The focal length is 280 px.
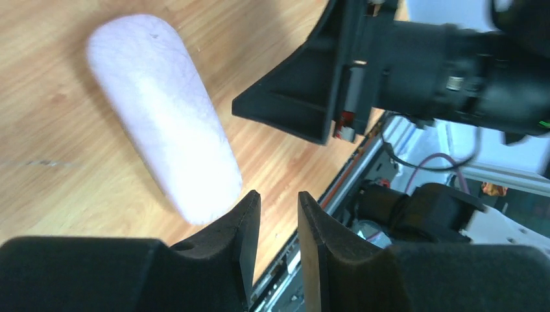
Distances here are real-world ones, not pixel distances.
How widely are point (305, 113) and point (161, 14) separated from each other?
0.128 meters

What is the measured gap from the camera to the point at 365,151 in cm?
41.7

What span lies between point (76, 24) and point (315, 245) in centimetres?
20.0

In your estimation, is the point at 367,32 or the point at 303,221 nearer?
the point at 303,221

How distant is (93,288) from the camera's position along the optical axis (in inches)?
1.17

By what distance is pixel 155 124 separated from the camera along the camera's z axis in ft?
0.592

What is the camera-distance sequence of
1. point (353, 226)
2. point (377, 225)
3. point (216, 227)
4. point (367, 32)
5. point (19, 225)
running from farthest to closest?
point (353, 226) > point (377, 225) > point (19, 225) > point (367, 32) > point (216, 227)

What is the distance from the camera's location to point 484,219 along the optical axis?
0.305 meters

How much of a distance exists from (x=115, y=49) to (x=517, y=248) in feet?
0.631

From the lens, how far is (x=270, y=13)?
10.34 inches

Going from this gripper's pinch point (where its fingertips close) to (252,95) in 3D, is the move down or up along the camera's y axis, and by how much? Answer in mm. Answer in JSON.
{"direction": "up", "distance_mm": 65}

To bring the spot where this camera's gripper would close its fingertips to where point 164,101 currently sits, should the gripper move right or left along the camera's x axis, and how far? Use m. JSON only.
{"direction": "left", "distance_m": 0.074}

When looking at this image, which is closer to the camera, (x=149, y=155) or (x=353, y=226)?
(x=149, y=155)

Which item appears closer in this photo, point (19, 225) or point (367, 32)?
point (367, 32)

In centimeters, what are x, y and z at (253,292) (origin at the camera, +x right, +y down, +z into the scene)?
(-3.2, 15.9, 33.2)

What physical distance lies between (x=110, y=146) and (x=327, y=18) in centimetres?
17.1

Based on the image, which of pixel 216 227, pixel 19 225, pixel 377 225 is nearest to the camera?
pixel 216 227

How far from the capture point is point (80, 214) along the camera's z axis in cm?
19.8

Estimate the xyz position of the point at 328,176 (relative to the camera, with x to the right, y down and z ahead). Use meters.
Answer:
(0.064, 0.023, 0.372)

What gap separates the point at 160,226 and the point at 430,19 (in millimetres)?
513

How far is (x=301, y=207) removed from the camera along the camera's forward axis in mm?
120

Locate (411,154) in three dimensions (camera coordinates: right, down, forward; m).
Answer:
(0.241, -0.008, 0.511)

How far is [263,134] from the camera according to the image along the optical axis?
288mm

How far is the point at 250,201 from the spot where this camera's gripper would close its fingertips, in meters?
0.030

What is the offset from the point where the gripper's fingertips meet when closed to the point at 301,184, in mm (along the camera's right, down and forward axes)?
(27, 13, 192)

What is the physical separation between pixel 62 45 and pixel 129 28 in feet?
0.156

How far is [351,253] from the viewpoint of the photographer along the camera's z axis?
6.7 cm
